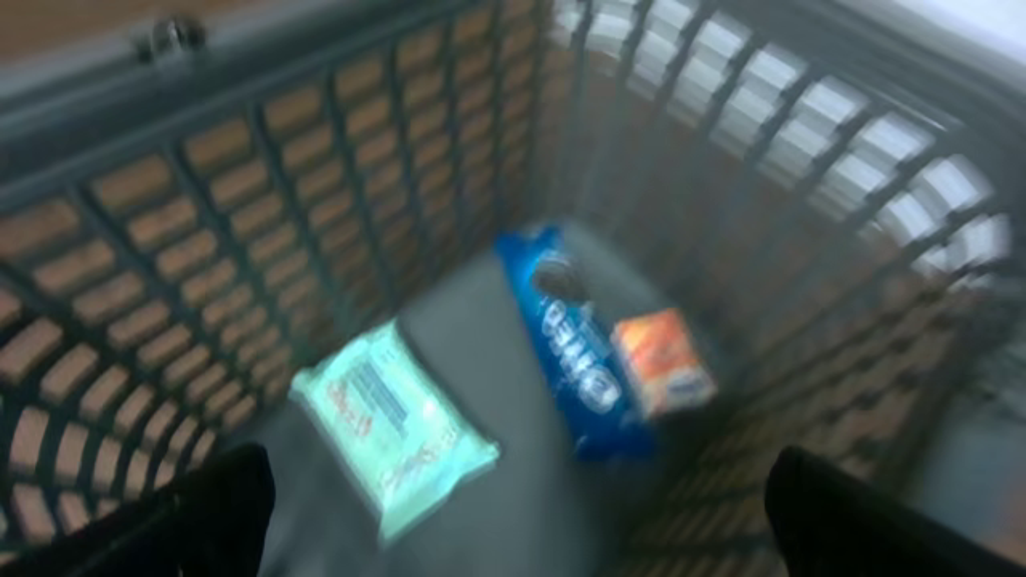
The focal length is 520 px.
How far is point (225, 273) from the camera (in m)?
0.268
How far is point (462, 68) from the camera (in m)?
0.295
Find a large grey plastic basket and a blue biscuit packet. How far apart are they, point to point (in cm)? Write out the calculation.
Large grey plastic basket: at (254, 186), depth: about 24.7 cm
Blue biscuit packet: at (611, 431), depth: about 35.0 cm
Gap in the image plane: about 23.8 cm
Depth gap = 35.0 - 24.7 = 10.3 cm
Straight-line distance = sqrt(gap in the image plane^2 + depth gap^2) = sqrt(23.8^2 + 10.3^2) = 25.9 cm
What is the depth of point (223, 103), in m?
0.214
